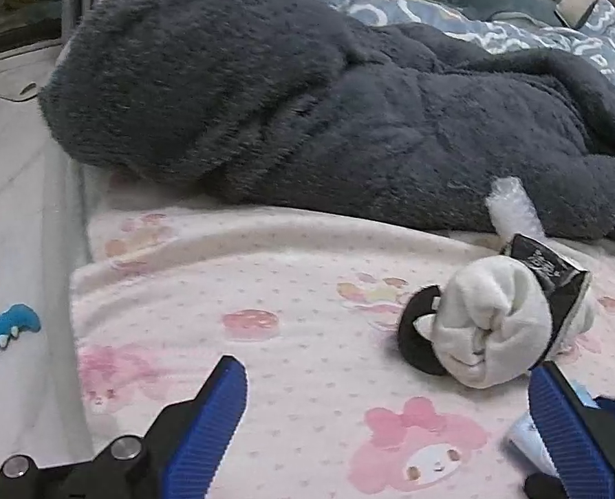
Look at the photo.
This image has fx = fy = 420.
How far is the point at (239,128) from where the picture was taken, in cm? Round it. About 26cm.
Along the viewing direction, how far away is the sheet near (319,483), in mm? About 166mm.
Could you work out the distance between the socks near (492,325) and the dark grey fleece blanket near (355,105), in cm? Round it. About 19cm.
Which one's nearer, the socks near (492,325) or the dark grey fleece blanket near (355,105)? The socks.
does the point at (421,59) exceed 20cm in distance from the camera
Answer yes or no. Yes.
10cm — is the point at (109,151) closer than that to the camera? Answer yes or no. No.
